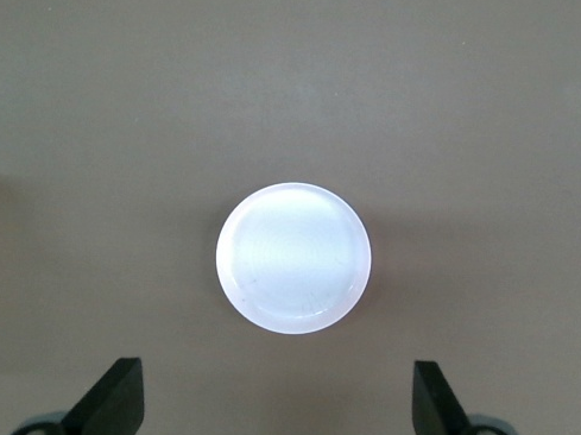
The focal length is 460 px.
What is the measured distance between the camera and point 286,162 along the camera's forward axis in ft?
1.826

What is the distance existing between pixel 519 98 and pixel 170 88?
41.9cm

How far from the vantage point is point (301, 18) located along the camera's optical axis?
1.755ft

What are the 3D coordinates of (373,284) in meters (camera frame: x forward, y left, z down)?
(0.568, -0.103, 0.083)

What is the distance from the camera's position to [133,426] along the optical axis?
0.480 ft

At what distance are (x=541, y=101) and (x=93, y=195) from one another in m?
0.555

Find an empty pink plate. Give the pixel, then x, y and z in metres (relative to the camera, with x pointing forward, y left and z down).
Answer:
(295,256), at (0.565, -0.006, 0.047)

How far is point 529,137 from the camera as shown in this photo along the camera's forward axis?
53.6 cm

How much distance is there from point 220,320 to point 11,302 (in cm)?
26.6

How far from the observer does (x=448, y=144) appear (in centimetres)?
54.2

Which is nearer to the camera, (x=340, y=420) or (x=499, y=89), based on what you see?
(x=499, y=89)

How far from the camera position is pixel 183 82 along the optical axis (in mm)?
552

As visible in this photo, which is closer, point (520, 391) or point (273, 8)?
point (273, 8)

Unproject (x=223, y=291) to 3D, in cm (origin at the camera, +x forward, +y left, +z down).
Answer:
(58.0, 8.2, 9.2)

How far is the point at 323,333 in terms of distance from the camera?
57.8 centimetres

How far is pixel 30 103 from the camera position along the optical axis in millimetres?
566

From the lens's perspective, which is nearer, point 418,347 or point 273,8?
point 273,8

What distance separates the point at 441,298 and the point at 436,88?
0.257 m
